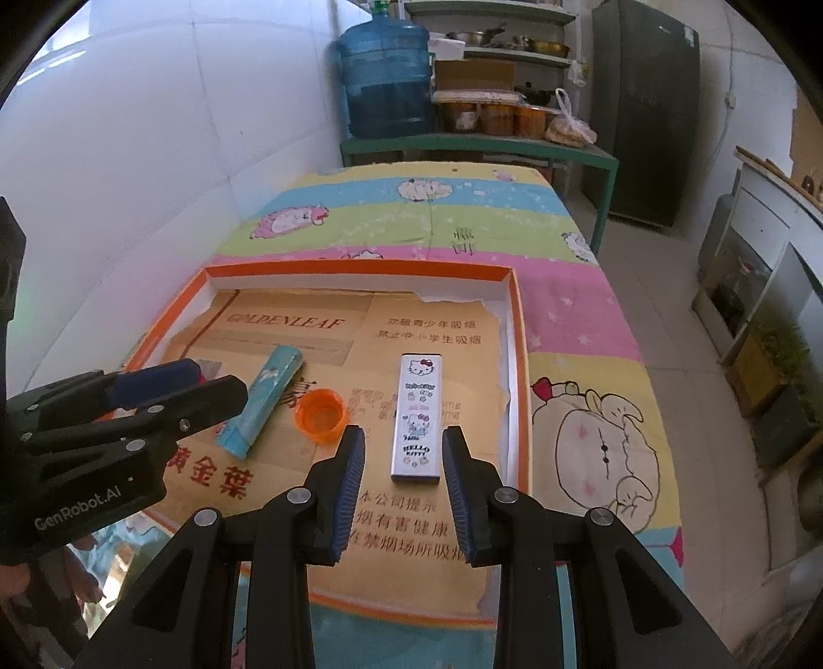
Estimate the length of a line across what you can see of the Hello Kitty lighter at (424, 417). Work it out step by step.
Actual size ~ 2.4 cm
Edge pixels: (396, 417), (440, 418)
Apparent size = sqrt((440 - 396)**2 + (418 - 417)**2) = 44 px
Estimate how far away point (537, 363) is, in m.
0.207
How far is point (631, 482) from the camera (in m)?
0.141
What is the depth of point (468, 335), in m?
0.223
